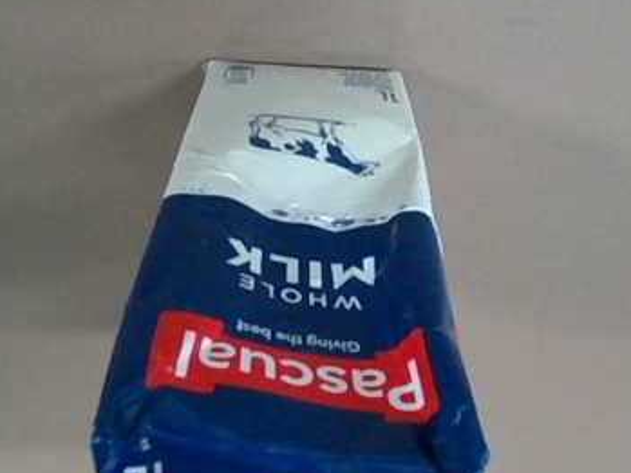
(1) Find which of point (192, 287) and point (588, 134) lies farther from the camera.
Solution: point (588, 134)
(2) Is point (282, 296) less than 30 centimeters out from the lens?
Solution: yes
(3) Could you work out the distance between point (38, 38) and point (73, 206), in cm? Leave out the unit.
Solution: 6.8
